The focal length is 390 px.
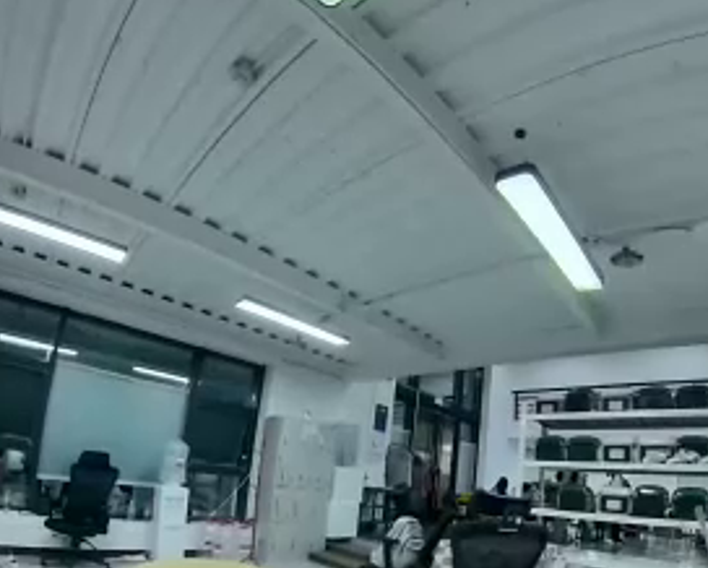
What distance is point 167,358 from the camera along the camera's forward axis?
483.5cm

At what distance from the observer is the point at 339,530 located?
4631 millimetres

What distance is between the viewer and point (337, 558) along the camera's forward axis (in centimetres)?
394.1

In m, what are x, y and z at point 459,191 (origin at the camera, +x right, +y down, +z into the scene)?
(0.637, -0.597, 2.512)

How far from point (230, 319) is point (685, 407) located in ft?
16.456

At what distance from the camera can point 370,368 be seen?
5229 millimetres

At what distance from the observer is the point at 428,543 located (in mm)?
2471

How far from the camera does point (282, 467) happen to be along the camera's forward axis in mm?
4501

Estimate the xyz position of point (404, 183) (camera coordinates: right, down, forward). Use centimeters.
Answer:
(30.2, -63.0, 255.3)

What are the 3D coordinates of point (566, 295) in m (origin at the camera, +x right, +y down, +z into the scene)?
(1.672, 0.012, 2.932)

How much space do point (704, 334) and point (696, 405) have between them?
2.666 ft

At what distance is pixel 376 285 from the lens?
3.789 meters

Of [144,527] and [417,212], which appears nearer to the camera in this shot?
[417,212]

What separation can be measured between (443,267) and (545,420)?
1.745 meters

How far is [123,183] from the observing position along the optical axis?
2844 millimetres

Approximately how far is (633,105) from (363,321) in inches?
119.69

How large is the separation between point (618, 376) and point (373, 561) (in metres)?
5.102

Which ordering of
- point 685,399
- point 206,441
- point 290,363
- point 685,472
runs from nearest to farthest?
point 685,472
point 685,399
point 206,441
point 290,363

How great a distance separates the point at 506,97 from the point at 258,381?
15.415 feet

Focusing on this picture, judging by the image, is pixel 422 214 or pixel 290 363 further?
pixel 290 363

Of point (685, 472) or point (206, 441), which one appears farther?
point (206, 441)

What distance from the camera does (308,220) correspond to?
3.050 metres

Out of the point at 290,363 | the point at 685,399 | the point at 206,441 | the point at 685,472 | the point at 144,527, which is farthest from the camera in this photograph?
the point at 290,363
